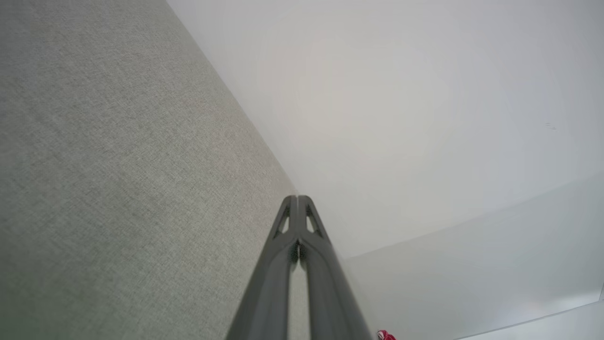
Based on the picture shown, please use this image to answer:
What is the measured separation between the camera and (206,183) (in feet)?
0.774

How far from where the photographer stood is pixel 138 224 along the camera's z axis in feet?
0.540

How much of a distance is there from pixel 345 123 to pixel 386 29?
225mm

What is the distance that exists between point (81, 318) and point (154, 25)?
12.65 inches

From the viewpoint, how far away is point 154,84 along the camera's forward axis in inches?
9.33

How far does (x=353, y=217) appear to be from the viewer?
2.519 feet

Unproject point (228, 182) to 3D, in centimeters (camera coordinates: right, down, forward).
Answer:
(-8.5, 2.5, 26.8)

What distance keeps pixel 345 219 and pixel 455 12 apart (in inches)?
24.18

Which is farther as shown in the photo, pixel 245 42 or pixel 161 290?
pixel 245 42

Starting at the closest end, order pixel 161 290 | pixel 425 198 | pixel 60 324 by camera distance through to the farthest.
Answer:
pixel 60 324
pixel 161 290
pixel 425 198

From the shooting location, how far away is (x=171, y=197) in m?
0.194

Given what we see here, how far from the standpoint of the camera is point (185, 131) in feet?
0.806

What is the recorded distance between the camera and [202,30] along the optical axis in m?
0.511

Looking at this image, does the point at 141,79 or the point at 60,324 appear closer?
the point at 60,324

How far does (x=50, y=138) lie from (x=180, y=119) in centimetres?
11.7

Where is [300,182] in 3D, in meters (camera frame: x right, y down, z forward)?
(-0.003, 0.064, 0.711)

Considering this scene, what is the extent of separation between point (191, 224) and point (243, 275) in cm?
7.5

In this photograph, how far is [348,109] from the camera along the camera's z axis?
22.80 inches

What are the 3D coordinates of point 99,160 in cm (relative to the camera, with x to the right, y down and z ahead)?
(-14.3, 0.0, 15.8)

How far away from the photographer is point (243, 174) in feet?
0.997

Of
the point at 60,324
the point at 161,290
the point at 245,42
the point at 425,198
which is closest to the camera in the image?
the point at 60,324

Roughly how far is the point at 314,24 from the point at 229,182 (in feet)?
1.318
